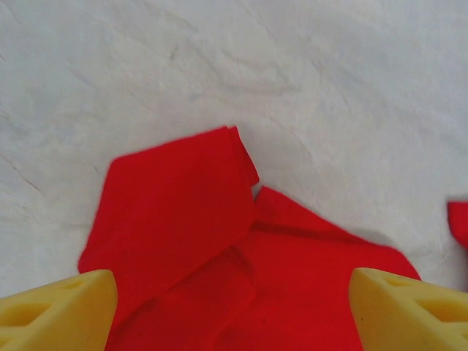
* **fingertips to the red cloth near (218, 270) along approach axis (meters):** 0.066
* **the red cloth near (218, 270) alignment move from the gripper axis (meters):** left by 0.008, down by 0.058
